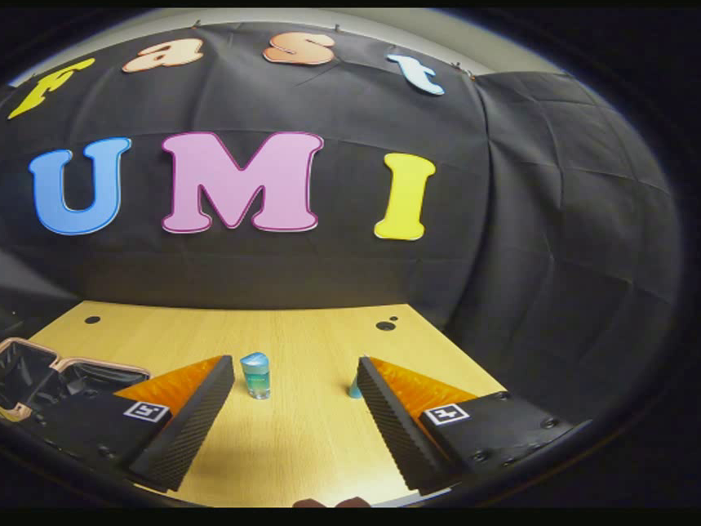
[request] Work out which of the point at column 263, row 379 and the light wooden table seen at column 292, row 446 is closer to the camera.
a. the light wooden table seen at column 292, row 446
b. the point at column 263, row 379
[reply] a.
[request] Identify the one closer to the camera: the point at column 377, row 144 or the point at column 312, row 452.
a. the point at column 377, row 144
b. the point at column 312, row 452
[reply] b.
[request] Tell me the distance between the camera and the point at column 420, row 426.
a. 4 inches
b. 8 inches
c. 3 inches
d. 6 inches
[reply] c.
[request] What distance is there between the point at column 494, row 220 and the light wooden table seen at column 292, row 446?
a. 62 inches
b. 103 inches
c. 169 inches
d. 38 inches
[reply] d.
